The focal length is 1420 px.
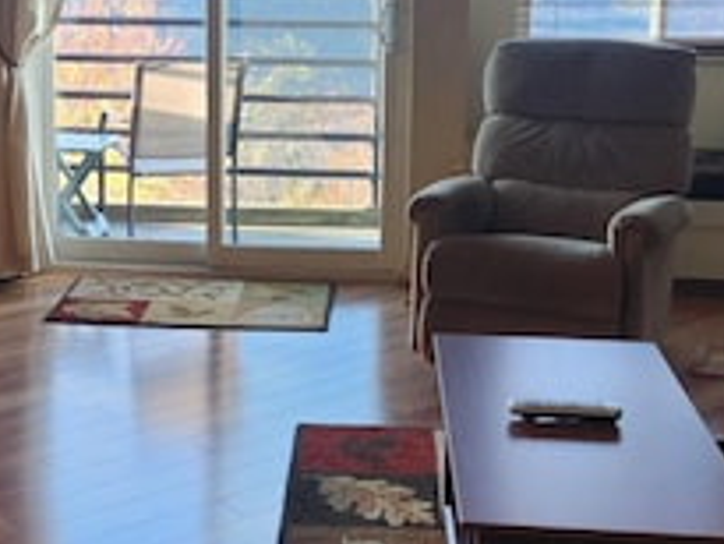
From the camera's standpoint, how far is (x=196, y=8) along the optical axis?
5374 millimetres

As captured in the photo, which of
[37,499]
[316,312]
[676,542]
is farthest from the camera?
[316,312]

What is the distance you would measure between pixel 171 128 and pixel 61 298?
83 cm

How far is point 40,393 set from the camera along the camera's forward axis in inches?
163

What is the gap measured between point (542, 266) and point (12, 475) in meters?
1.63

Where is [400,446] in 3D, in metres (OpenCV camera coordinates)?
(0.10, 0.46, 3.83)

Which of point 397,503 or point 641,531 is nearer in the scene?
point 641,531

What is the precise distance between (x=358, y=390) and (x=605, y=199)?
1.06 meters

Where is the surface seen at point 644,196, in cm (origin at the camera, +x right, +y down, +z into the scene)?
(90, -25, 468)

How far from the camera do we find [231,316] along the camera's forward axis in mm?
5012

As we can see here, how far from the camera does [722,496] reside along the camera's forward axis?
2432 mm

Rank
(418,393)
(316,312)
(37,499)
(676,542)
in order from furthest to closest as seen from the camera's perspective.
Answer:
(316,312)
(418,393)
(37,499)
(676,542)

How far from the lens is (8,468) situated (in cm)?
359

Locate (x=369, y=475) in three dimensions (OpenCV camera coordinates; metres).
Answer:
(0.01, 0.51, 3.62)

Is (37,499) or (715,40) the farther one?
(715,40)

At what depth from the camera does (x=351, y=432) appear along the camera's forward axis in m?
3.91

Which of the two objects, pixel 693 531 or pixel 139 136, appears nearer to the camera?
pixel 693 531

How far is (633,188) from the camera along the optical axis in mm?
4695

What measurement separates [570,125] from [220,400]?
5.07 ft

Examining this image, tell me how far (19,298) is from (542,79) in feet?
6.67

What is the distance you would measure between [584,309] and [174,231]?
81.5 inches

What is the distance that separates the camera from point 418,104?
5.37m

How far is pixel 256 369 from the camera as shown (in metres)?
4.45
